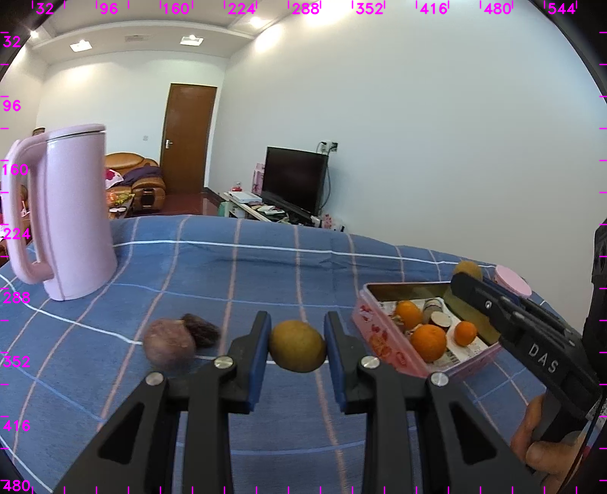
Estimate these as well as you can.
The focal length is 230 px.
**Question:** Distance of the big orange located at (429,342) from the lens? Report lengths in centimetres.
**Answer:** 21.3 centimeters

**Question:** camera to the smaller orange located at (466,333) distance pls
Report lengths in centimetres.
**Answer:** 23.9 centimeters

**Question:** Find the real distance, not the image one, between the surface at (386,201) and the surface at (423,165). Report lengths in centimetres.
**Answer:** 32.8 centimeters

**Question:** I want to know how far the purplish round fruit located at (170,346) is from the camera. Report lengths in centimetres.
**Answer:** 14.8 centimeters

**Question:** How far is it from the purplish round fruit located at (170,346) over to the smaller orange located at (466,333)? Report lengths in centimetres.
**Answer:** 33.6 centimeters

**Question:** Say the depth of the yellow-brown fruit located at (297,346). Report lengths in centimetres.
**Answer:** 9.9 centimeters

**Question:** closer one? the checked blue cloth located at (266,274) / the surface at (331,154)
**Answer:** the checked blue cloth located at (266,274)

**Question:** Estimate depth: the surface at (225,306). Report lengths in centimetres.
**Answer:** 26.3 centimeters

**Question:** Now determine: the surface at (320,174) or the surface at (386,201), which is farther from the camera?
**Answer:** the surface at (320,174)

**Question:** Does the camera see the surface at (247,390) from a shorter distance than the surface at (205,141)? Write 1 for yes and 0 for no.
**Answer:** 1

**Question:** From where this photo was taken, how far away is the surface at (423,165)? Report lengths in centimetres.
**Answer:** 106.8 centimeters

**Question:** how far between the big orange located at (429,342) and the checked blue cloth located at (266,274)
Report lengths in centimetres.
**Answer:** 22.6 centimeters

